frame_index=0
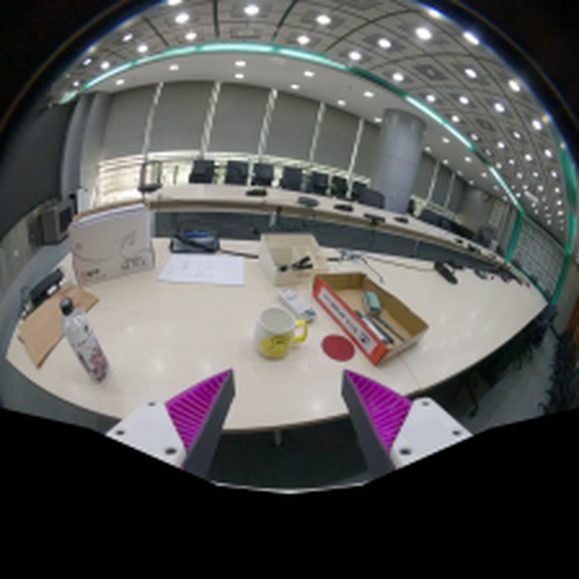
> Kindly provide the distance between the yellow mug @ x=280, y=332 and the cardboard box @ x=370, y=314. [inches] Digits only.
14.4
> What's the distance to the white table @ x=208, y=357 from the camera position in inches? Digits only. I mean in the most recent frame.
17.9
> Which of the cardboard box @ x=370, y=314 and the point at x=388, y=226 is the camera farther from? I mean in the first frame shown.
point at x=388, y=226
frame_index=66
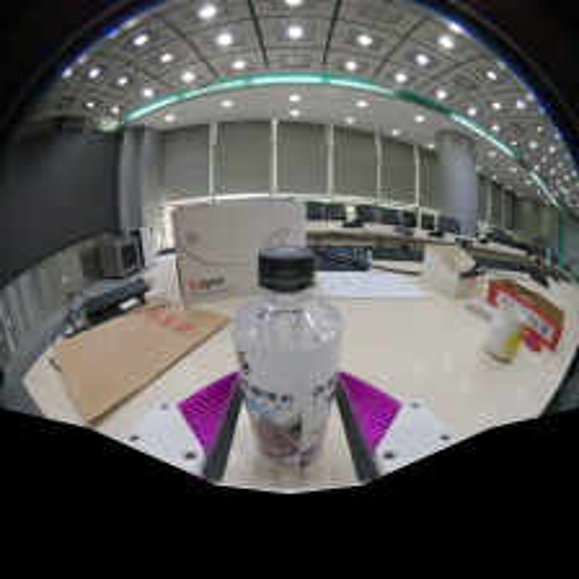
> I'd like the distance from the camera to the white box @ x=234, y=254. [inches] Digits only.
19.4
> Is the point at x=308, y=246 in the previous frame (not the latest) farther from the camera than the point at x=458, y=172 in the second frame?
no
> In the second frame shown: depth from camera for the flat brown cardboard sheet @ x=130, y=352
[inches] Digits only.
11.8
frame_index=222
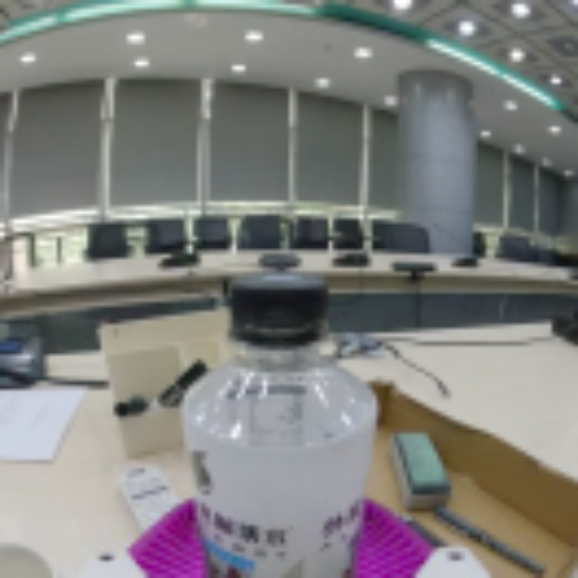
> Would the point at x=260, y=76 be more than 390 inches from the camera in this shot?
no
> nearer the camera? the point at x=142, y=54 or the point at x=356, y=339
point at x=356, y=339
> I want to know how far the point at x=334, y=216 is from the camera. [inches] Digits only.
240.0
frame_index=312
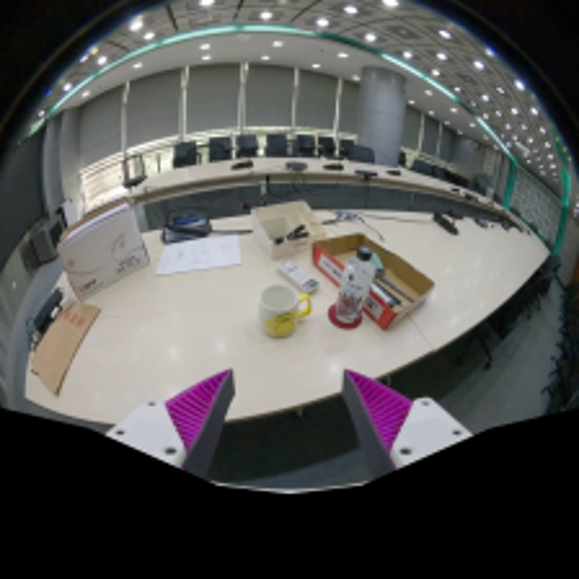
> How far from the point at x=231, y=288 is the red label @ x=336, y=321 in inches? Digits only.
11.8
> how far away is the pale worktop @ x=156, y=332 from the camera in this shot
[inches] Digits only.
18.7
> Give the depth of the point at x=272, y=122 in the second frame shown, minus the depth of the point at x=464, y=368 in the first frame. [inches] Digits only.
142.2
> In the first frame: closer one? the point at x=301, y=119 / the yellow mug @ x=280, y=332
yellow mug @ x=280, y=332
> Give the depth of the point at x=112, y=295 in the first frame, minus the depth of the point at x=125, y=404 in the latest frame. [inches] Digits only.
8.3
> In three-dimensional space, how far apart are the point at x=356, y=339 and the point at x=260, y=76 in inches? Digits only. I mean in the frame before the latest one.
198.9
